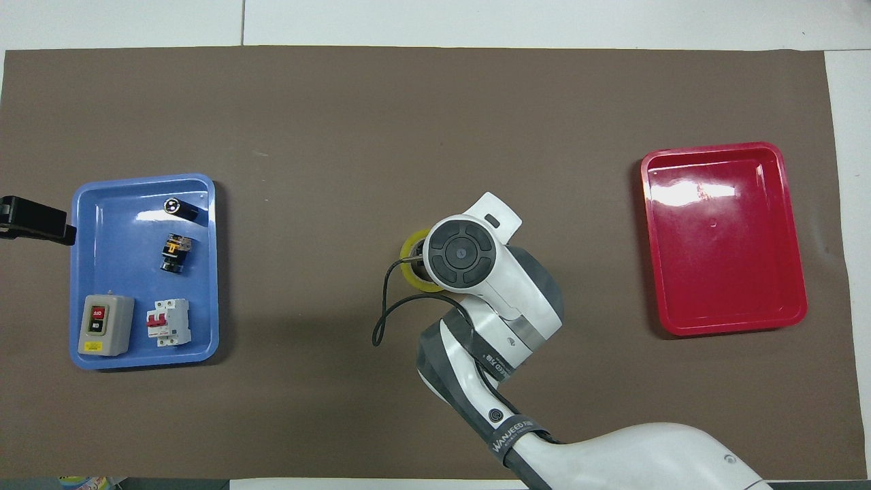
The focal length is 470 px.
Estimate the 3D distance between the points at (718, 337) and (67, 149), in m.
1.257
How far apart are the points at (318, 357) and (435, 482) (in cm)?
30.1
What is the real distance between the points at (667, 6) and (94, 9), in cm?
112.7
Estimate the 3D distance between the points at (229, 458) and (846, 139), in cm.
126.8
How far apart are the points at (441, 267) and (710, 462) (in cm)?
26.9
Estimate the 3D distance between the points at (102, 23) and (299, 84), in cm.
42.0
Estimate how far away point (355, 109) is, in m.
0.885
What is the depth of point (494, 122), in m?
0.882
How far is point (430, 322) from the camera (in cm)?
84.0
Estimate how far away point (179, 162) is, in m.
0.877
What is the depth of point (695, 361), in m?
0.836
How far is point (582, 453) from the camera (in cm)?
39.0
